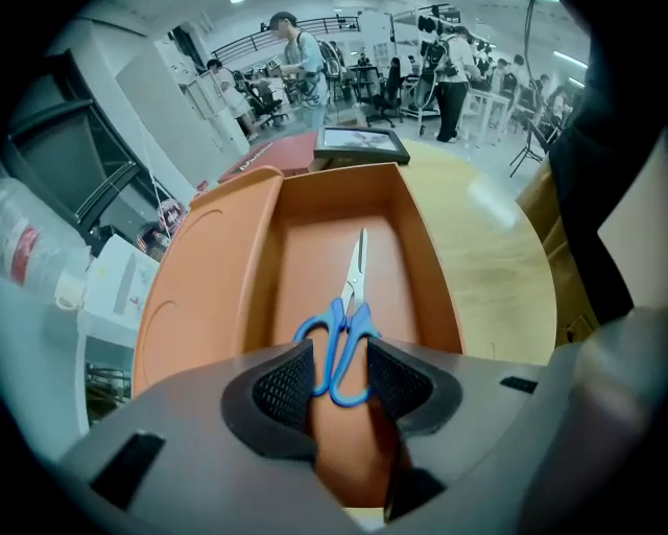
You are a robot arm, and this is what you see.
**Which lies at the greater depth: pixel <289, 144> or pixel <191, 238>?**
pixel <289, 144>

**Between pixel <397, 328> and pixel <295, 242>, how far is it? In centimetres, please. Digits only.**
12.8

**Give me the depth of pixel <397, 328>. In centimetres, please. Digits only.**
11.1

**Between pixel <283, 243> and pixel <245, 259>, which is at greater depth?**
pixel <283, 243>

